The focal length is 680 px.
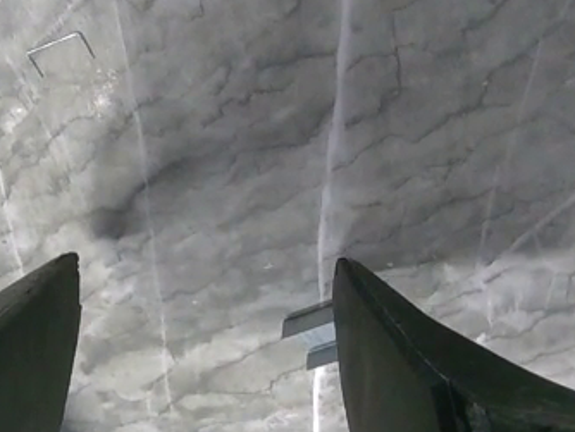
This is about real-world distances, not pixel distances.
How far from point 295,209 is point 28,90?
0.06 metres

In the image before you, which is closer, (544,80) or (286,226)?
(544,80)

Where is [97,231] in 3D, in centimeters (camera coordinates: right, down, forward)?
(-4.4, 0.4, 15.5)

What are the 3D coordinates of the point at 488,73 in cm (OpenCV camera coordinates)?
(3.7, -2.6, 12.7)

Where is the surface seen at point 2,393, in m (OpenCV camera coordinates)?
(-0.042, 0.026, 0.098)

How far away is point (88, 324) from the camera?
17.5 cm

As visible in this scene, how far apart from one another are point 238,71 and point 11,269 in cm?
8.1

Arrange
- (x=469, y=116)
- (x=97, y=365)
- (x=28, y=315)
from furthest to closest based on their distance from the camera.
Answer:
(x=97, y=365) > (x=469, y=116) > (x=28, y=315)

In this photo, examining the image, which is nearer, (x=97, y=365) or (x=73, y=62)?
(x=73, y=62)

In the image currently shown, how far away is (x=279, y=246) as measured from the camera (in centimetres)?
15.5

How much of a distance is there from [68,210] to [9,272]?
1.11 inches

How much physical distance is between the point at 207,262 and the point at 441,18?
0.247ft

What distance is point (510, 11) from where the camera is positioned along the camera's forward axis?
120 mm

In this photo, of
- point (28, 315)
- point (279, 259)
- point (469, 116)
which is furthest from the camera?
point (279, 259)

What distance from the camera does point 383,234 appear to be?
5.94 inches

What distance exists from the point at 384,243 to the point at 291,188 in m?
0.03

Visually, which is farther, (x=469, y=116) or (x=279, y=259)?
(x=279, y=259)

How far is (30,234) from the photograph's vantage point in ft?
0.52

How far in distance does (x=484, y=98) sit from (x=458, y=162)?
0.048 ft

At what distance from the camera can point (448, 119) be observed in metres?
0.13

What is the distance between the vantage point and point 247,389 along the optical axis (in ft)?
0.61

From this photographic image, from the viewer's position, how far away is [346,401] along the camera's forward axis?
0.433ft

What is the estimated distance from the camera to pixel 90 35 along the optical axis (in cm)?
12.6
